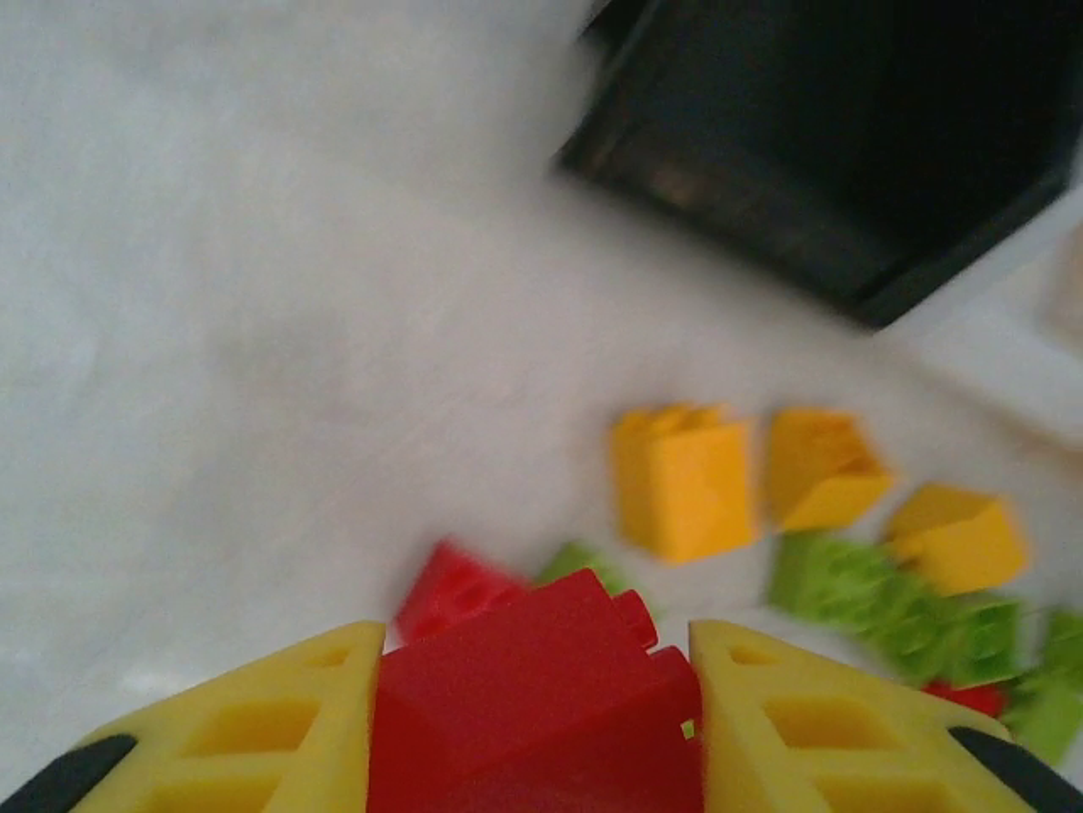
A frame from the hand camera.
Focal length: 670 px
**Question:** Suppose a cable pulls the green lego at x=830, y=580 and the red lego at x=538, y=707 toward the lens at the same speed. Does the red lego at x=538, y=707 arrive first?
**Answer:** yes

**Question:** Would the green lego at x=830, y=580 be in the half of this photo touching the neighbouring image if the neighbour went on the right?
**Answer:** yes

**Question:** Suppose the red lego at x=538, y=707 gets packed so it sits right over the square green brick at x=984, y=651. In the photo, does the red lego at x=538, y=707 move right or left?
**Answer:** right

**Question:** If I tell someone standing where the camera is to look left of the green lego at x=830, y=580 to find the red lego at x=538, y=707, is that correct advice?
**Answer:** yes

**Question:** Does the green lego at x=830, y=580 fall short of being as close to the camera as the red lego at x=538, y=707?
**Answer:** yes

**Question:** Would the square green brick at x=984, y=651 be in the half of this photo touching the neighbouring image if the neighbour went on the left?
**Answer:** no

